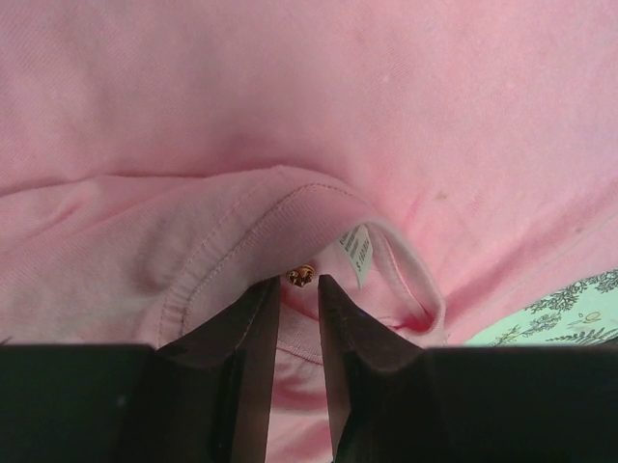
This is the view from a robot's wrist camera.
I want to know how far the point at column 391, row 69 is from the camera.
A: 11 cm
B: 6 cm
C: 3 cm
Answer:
A
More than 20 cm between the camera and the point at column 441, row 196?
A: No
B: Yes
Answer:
A
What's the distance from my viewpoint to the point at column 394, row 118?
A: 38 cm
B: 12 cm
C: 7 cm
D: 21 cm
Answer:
B
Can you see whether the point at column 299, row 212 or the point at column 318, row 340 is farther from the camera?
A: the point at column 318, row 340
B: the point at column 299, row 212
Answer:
A
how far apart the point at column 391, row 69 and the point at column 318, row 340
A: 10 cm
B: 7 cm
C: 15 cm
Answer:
A
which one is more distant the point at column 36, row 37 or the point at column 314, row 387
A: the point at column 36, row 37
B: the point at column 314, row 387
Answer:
B
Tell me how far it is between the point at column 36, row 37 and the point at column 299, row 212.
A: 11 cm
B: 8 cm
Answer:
B
